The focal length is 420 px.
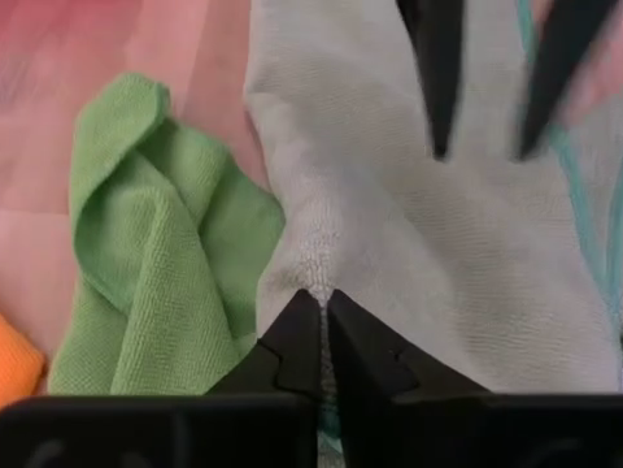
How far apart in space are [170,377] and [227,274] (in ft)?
0.18

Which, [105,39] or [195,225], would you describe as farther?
[105,39]

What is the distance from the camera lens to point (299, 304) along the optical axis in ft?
0.31

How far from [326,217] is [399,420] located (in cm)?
9.3

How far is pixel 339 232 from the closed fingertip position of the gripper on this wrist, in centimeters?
3.8

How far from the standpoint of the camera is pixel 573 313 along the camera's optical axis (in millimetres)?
178

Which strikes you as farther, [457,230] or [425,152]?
[425,152]

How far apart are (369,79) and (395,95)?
0.67 inches

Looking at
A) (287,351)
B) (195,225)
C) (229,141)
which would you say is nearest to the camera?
(287,351)

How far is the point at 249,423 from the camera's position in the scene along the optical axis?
0.115ft

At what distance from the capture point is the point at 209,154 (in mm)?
211

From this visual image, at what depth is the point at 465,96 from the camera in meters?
0.24

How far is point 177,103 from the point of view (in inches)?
9.88

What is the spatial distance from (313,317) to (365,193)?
0.367 ft

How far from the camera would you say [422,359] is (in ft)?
0.23

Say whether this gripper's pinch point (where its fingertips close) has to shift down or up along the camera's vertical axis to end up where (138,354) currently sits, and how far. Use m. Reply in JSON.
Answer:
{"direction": "down", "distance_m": 0.029}

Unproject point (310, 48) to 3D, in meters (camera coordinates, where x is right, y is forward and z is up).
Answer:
(-0.001, 0.241, 0.106)

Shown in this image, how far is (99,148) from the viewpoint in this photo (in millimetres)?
209

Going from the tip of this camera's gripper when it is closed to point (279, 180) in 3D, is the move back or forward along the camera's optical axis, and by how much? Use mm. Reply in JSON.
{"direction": "forward", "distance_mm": 77}

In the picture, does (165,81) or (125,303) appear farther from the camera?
(165,81)

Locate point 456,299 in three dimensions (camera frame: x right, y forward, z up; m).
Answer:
(0.062, 0.185, -0.028)

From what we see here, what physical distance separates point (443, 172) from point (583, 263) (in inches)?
2.89

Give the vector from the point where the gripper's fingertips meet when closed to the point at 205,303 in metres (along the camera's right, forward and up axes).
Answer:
(-0.050, 0.075, -0.011)

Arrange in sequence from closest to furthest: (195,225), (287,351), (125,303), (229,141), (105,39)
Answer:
(287,351)
(125,303)
(195,225)
(229,141)
(105,39)

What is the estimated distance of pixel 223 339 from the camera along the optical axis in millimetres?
182

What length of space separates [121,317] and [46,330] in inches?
2.18

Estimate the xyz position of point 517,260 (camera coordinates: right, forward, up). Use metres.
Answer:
(0.090, 0.190, -0.012)
